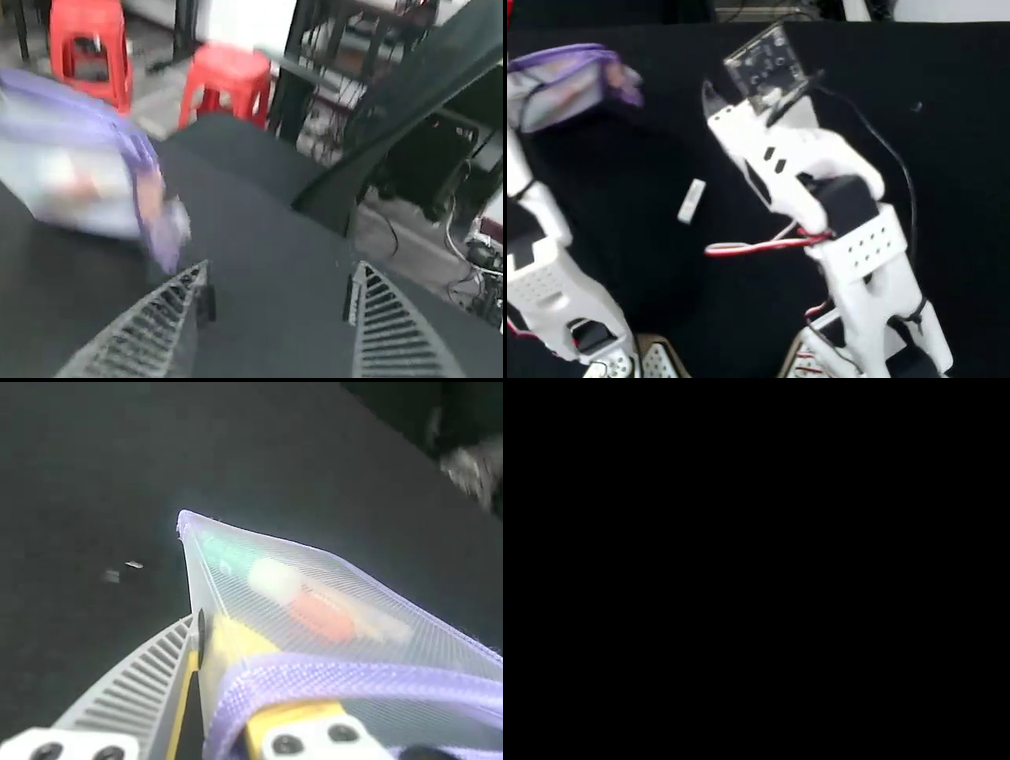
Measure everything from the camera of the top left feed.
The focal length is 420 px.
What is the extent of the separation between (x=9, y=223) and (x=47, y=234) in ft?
0.13

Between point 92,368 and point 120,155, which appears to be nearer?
point 92,368

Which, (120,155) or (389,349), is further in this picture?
(120,155)

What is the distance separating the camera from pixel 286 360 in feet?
1.20

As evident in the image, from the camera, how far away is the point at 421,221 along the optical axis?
1882 millimetres

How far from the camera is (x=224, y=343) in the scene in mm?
367

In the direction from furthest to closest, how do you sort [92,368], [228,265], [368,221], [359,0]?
[368,221] > [359,0] > [228,265] > [92,368]

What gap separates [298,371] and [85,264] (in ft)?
0.72

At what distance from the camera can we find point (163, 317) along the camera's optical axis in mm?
98

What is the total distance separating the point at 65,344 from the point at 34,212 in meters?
0.13

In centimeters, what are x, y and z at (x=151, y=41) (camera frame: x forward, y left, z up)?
(247.9, 58.8, 86.5)

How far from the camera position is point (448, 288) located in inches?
64.31

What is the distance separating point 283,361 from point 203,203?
0.19 m

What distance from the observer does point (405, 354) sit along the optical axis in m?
0.09

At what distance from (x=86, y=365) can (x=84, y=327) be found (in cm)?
30.3

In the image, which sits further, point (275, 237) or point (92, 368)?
point (275, 237)

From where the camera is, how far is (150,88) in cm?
214.4

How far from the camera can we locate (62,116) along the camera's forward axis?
0.27 meters

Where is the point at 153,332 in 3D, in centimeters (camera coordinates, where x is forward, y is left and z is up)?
(9.3, 2.2, -3.2)

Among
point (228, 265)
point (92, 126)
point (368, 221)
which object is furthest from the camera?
point (368, 221)

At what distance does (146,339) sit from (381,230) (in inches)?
70.52

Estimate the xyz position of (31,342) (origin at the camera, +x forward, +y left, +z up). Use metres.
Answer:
(0.335, 0.178, -0.124)

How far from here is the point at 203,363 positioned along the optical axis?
0.35 meters
